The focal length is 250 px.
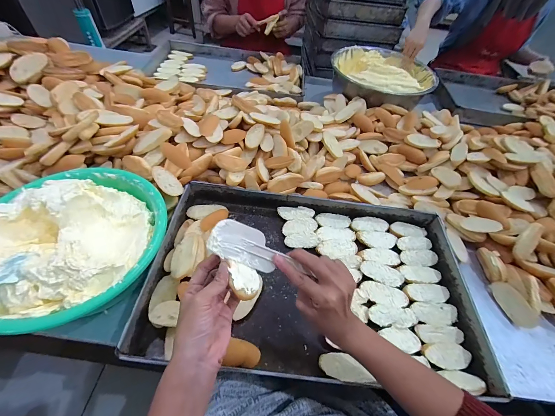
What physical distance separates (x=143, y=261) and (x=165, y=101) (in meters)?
0.570

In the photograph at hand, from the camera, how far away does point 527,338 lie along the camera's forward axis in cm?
49.7

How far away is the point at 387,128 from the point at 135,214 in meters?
0.732

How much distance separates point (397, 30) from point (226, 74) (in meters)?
0.756

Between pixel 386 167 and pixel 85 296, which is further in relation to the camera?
pixel 386 167

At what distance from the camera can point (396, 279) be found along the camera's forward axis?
53.0 centimetres

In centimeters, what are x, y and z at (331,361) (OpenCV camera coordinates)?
(9.2, 26.2, 42.5)

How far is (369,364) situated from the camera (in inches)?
13.02

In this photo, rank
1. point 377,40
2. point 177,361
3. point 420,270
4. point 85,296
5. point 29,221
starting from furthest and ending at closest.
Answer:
point 377,40, point 420,270, point 29,221, point 85,296, point 177,361

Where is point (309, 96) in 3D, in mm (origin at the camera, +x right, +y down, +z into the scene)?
(131, -458, 1027)

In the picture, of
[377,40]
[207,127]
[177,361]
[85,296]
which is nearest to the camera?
[177,361]

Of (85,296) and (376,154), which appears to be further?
(376,154)

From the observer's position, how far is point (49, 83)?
2.116ft

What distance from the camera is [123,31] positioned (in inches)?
81.45

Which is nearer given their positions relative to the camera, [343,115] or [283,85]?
[343,115]

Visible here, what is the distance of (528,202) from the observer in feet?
1.989

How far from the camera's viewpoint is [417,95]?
2.809ft

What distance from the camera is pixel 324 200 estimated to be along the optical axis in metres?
0.596

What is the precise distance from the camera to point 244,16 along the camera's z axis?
0.966 metres

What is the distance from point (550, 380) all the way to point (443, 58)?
51.47 inches

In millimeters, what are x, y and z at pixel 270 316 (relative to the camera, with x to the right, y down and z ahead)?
(-14, 207, 477)

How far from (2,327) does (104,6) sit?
243.9 centimetres

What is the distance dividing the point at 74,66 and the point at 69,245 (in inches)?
23.39
